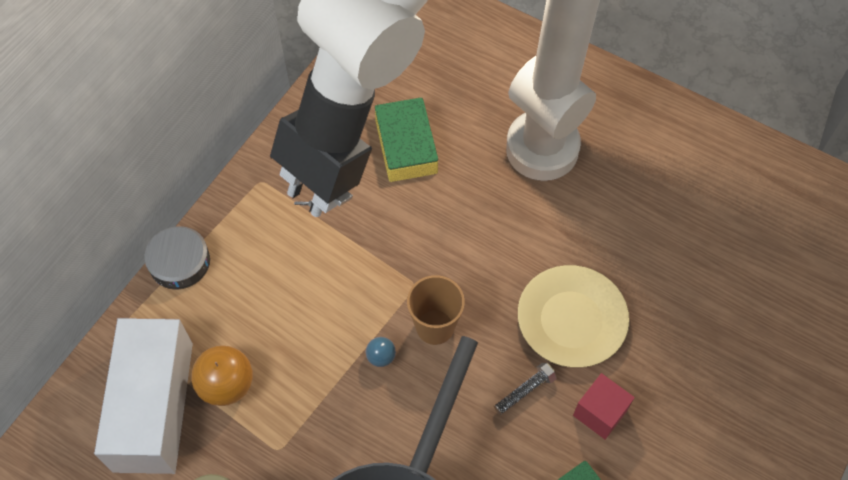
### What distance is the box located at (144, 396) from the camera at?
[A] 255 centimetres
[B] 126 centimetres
B

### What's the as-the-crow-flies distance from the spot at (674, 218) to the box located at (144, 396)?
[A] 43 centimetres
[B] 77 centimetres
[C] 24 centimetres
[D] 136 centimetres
B

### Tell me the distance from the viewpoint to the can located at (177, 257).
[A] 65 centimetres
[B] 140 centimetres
B

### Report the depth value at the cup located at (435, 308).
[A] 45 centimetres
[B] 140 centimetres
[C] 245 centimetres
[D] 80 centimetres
B

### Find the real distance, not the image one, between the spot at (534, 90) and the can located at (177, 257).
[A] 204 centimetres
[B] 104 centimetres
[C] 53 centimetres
C

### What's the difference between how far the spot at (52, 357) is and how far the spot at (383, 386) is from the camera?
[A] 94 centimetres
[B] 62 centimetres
B

